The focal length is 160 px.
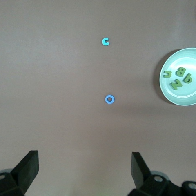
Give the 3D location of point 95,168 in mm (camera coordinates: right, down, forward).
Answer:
(-11, 289, 643)

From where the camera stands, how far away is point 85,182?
656 mm

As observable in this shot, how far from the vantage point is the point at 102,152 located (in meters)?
0.630

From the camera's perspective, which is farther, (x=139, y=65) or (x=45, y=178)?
(x=45, y=178)

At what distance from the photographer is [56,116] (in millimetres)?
598

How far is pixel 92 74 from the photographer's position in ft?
1.863

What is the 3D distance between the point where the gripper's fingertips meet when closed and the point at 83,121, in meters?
0.442

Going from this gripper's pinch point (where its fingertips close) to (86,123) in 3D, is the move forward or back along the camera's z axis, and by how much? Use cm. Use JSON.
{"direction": "forward", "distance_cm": 44.1}

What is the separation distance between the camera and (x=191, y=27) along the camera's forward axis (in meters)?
0.540

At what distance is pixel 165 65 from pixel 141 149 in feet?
1.091

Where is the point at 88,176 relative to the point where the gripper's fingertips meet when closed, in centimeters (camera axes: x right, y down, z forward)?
(-2.7, 26.1, 48.7)

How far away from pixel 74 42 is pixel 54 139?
1.231 ft

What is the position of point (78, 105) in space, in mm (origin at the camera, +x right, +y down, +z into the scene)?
(-71, 28, 590)

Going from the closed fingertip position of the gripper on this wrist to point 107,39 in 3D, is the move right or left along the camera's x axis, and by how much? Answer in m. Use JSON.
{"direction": "right", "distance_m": 0.044}

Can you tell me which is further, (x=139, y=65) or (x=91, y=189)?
(x=91, y=189)

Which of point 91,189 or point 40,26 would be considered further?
point 91,189

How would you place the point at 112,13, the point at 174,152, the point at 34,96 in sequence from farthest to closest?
the point at 174,152 → the point at 34,96 → the point at 112,13

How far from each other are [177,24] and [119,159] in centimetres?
53.8

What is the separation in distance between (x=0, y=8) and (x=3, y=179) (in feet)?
1.994

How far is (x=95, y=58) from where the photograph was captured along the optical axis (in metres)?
0.557

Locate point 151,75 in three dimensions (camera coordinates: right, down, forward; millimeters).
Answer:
(192, -80, 571)

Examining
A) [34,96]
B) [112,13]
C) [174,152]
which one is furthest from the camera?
[174,152]

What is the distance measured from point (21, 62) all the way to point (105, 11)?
338mm

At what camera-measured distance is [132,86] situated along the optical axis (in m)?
0.578

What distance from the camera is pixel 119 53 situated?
0.555m

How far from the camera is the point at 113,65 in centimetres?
56.2

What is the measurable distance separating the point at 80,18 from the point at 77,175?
59.8 centimetres
